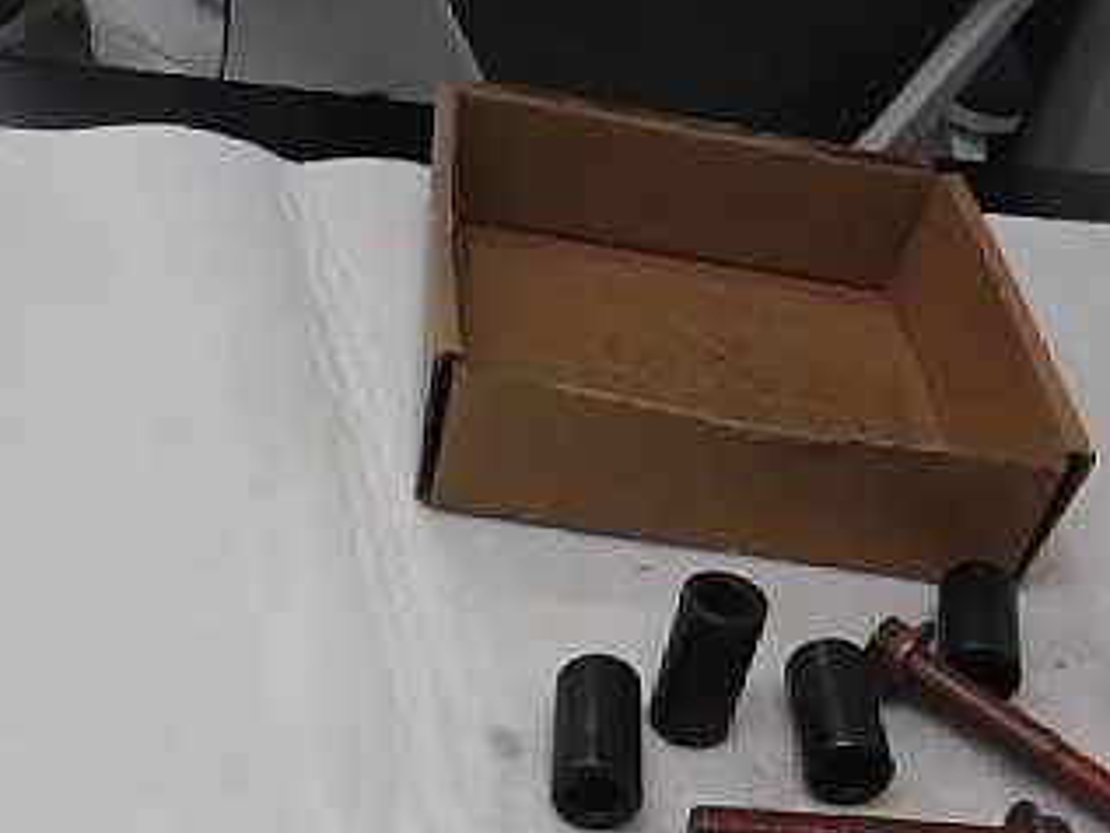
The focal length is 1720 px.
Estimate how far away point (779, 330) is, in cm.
49.3
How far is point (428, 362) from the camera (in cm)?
37.8
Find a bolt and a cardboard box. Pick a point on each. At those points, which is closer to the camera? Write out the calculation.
Bolt: pixel (915, 673), depth ≈ 36.7 cm
Cardboard box: pixel (712, 334), depth ≈ 48.3 cm
Depths: 36.7 < 48.3
Closer: bolt
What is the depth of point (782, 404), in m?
0.462
